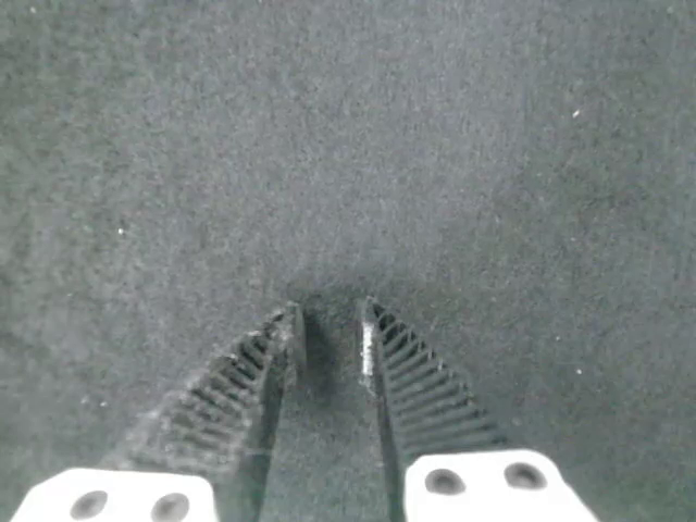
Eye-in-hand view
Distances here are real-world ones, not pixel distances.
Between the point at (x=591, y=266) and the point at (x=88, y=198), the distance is 0.129 m.
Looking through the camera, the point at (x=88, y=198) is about 0.119 m away.
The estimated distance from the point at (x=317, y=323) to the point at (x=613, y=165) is 0.088 m.
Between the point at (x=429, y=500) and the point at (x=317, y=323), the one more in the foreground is the point at (x=429, y=500).
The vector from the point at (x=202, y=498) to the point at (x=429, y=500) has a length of 0.032 m.
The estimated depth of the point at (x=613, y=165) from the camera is 0.131 m.
